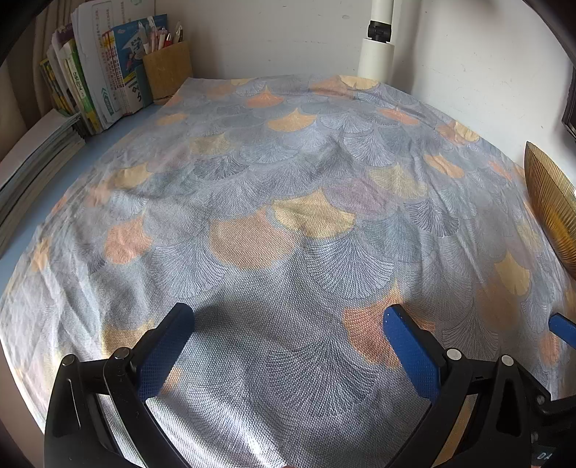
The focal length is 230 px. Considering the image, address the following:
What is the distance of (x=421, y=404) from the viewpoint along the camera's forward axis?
7.5 centimetres

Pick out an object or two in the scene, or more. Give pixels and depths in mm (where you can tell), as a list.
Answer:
- white lamp post (376, 44)
- tan pen holder (166, 71): 297 mm

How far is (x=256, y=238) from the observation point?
0.458 feet

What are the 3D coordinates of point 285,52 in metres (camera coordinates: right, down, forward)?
(-0.003, -0.322, 0.303)

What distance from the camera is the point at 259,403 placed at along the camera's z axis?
3.21 inches

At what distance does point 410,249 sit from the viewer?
0.135 metres

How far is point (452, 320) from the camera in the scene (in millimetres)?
103

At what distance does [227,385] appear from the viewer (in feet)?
0.284

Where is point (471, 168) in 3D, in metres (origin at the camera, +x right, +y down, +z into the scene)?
(0.233, -0.085, 0.207)

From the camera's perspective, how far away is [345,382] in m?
0.088

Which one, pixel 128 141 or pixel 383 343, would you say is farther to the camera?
pixel 128 141

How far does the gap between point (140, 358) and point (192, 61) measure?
52.4 cm

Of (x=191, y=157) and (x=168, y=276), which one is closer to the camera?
(x=168, y=276)

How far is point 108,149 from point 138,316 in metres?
0.291

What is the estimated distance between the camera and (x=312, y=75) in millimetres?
262

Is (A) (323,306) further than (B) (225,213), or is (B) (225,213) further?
(B) (225,213)

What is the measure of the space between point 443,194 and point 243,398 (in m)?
0.221

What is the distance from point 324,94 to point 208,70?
0.281m
